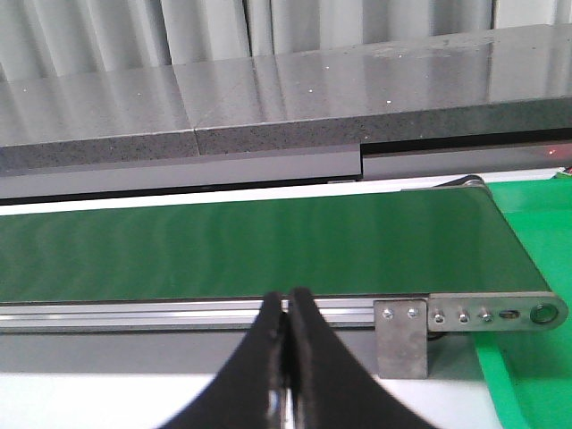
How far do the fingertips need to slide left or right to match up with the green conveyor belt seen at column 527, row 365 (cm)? 16.6 to the right
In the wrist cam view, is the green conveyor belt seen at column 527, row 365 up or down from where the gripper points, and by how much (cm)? 14.2 down
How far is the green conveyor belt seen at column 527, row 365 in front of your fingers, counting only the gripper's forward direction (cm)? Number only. 15.2
